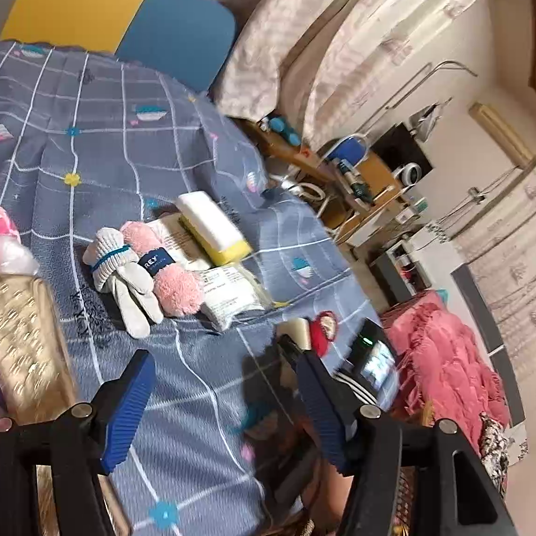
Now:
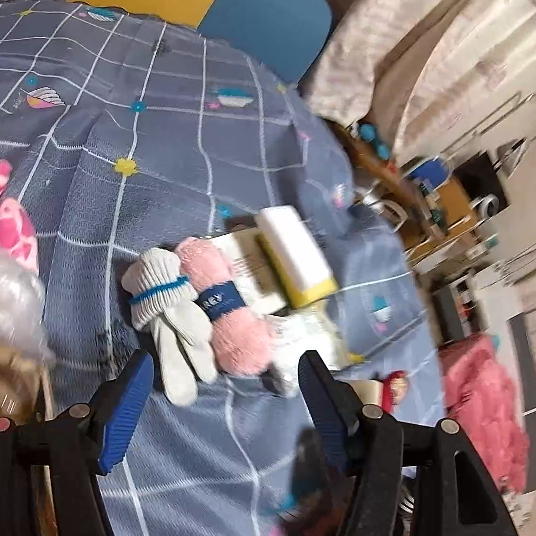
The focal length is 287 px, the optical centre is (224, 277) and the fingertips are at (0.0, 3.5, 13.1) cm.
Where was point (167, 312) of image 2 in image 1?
[119, 269]
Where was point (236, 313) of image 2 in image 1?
[169, 267]
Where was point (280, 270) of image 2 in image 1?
[201, 241]
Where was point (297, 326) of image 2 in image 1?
[219, 275]
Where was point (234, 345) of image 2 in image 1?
[171, 289]
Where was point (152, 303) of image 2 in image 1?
[108, 265]
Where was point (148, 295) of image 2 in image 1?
[104, 260]
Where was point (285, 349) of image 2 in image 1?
[213, 293]
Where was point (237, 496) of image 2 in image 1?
[202, 414]
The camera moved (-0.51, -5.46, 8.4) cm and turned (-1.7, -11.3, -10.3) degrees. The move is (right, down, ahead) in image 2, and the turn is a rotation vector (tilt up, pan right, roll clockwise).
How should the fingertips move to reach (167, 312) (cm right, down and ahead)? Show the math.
In image 1: (119, 269)
Lens distortion: small
Without the rotation = (119, 269) rotated by (1.7, 11.3, 10.3) degrees = (183, 248)
Parallax in y = 248 - 312 = -64 px
Pixels from centre = 248 - 277 = -29 px
Depth = (focal length * move down - pixels from centre * move ahead) / parallax = (287 * (-5.46) - (-29) * 8.4) / (-64) = (-1567.02 - (-243.6)) / (-64) = -1323.42 / (-64) = 20.7 cm
Right of the camera = (x - centre x) * depth / focal length = (167 - 224) * 20.7 / 287 = -4.1 cm
Down from the camera = (y - centre y) * depth / focal length = (312 - 277) * 20.7 / 287 = 2.5 cm
Offset = (right, down, depth) - fingertips = (-4.1, 2.5, 20.7) - (0.0, 3.5, 13.1) = (-4.1, -1.0, 7.6) cm
Is that point where the fingertips would close? no
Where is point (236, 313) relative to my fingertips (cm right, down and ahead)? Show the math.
In image 1: (169, 267)
Lens distortion: small
Without the rotation = (169, 267) rotated by (1.7, 11.3, 10.3) degrees = (229, 254)
Parallax in y = 254 - 313 = -59 px
Pixels from centre = 254 - 277 = -23 px
Depth = (focal length * move down - pixels from centre * move ahead) / parallax = (287 * (-5.46) - (-23) * 8.4) / (-59) = (-1567.02 - (-193.2)) / (-59) = -1373.82 / (-59) = 23.3 cm
Right of the camera = (x - centre x) * depth / focal length = (236 - 224) * 23.3 / 287 = 1.0 cm
Down from the camera = (y - centre y) * depth / focal length = (313 - 277) * 23.3 / 287 = 2.9 cm
Offset = (right, down, depth) - fingertips = (1.0, 2.9, 23.3) - (0.0, 3.5, 13.1) = (1.0, -0.6, 10.2) cm
Is that point where the fingertips would close? no
